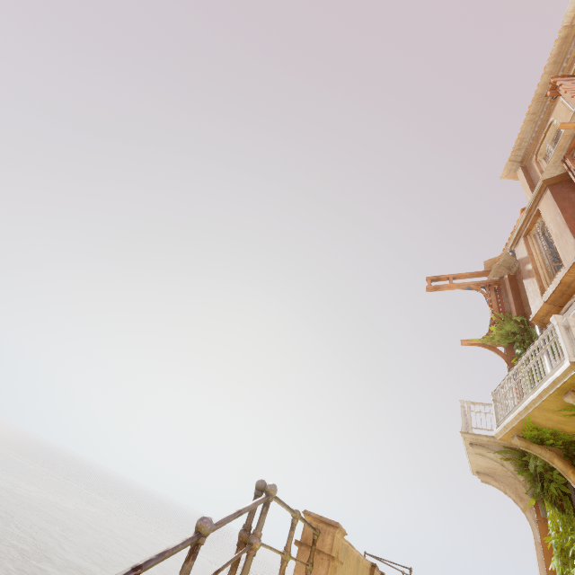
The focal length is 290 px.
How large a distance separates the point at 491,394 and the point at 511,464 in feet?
8.04

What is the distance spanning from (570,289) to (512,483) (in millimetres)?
7114

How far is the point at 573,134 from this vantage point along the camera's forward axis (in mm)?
9055

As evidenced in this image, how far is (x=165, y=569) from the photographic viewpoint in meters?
48.8

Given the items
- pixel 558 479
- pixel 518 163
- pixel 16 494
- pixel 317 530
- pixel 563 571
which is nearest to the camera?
pixel 317 530

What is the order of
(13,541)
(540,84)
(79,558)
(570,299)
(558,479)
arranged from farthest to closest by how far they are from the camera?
(79,558) > (13,541) > (540,84) > (570,299) > (558,479)

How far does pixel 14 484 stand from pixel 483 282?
88971 mm

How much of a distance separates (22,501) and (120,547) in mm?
18244

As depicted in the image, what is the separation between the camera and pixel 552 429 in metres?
6.21

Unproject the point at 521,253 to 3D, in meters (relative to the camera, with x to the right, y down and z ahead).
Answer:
(8.89, -1.28, 10.92)

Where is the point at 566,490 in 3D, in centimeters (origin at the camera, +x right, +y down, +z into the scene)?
(666, 486, 686)

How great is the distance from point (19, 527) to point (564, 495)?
55.2 m

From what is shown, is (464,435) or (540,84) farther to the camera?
(540,84)

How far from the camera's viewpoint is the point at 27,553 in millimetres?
29453

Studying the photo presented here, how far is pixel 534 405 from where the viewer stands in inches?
233

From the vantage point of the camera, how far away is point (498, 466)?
9961mm

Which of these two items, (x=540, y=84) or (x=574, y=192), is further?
(x=540, y=84)

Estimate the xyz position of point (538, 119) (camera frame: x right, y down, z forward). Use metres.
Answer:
(10.41, -6.98, 11.91)

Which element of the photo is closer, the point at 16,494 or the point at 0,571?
the point at 0,571

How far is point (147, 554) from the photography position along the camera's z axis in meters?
52.8

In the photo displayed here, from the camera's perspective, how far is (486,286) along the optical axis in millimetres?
13211

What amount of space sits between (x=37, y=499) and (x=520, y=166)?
85109 millimetres

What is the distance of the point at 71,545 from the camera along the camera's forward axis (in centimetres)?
3816
